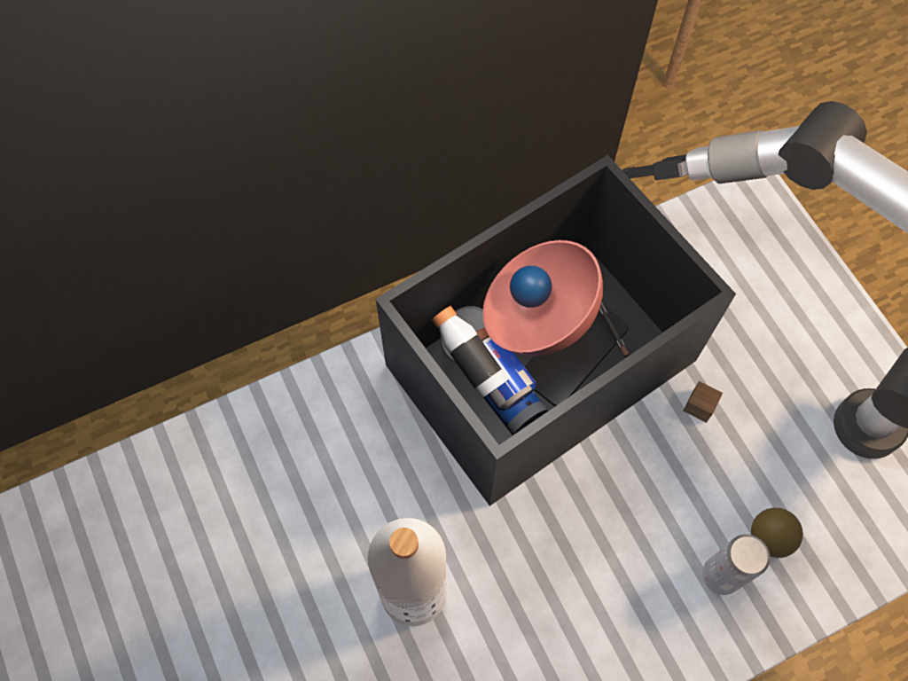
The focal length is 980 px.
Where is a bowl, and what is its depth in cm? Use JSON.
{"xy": [557, 311], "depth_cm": 130.6}
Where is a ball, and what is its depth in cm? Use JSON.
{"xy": [778, 531], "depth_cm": 127.8}
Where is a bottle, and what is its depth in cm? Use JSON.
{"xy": [409, 570], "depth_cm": 105.1}
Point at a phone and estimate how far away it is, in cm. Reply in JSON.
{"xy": [574, 361], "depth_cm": 137.0}
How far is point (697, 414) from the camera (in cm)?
140.0
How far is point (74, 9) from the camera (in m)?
1.180
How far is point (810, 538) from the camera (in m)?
1.340
